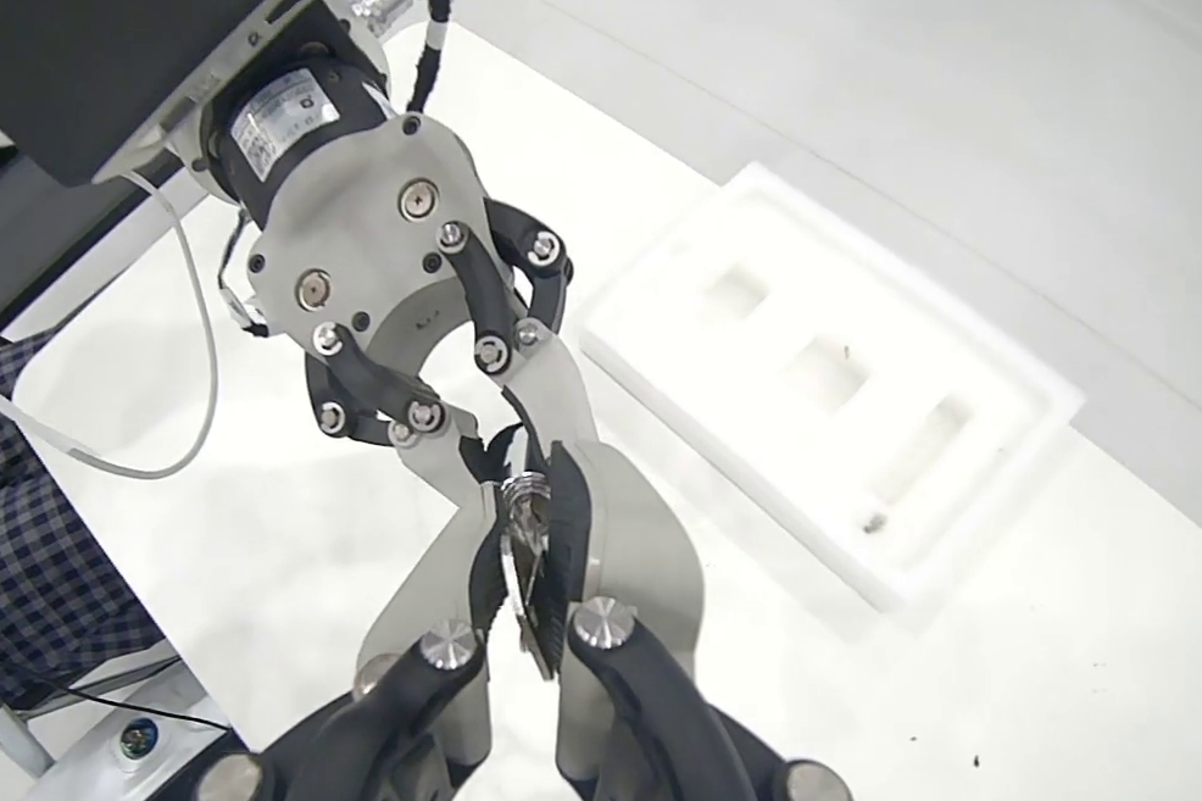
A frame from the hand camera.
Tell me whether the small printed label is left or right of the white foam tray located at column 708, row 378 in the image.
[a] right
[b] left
[b]
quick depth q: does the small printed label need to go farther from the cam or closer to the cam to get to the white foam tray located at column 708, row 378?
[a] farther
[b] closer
[a]
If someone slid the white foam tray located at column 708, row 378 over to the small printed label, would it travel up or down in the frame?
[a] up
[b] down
[a]
